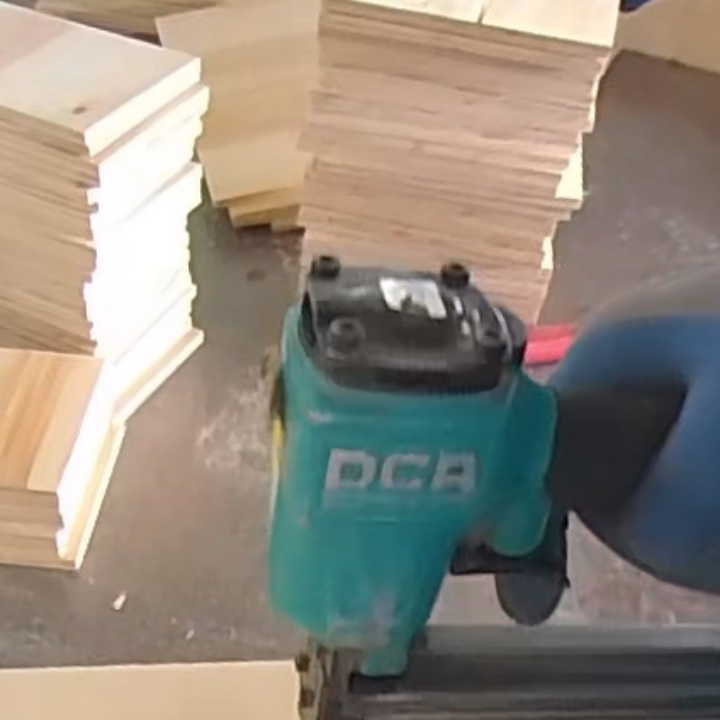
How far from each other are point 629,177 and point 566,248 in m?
0.141

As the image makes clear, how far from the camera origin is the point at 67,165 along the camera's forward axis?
59.3 centimetres

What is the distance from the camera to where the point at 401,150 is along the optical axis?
2.348 feet

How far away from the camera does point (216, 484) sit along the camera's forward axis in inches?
26.78

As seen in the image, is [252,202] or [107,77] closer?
[107,77]

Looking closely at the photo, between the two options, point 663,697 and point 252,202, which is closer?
point 663,697

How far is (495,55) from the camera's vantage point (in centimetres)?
65.7

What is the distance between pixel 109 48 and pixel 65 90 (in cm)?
5.7

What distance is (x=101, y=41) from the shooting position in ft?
2.142

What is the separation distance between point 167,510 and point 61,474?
0.083m

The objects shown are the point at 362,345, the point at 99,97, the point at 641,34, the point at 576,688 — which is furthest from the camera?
the point at 641,34

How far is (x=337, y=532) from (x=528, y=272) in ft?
1.763

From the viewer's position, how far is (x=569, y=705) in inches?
13.42

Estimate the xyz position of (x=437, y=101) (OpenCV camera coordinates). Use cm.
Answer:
(5.2, -17.4, 69.1)

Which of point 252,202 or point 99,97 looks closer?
point 99,97

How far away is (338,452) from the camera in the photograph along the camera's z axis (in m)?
0.254

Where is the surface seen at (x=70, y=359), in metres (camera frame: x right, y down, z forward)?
(-0.191, -0.001, 0.671)

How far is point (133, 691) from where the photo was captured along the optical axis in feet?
1.207

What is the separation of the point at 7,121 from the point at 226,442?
259 mm

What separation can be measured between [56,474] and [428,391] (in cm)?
40.0

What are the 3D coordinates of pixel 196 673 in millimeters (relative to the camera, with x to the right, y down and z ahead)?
(-59, 112, 374)

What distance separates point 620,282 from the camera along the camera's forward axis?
89.1 centimetres

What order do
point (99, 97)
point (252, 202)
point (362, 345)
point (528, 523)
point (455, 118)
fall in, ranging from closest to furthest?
point (362, 345), point (528, 523), point (99, 97), point (455, 118), point (252, 202)
